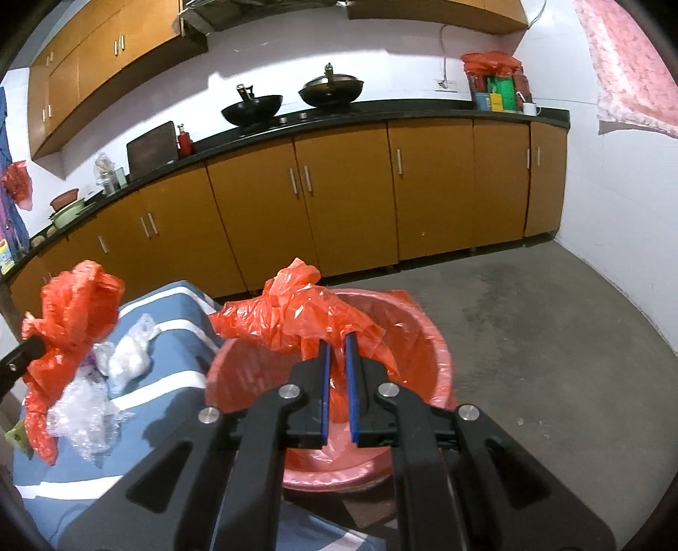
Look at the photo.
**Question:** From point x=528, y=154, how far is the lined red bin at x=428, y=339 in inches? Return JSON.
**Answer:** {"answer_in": 51.8}

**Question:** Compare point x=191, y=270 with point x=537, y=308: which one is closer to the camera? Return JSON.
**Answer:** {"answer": "point x=537, y=308"}

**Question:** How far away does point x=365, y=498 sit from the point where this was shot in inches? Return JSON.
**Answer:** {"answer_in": 12.7}

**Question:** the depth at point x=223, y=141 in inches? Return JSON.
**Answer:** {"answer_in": 51.9}

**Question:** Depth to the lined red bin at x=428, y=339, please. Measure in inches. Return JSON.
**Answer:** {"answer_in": 11.0}

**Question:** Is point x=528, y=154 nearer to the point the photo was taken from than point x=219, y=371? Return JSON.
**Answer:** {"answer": false}

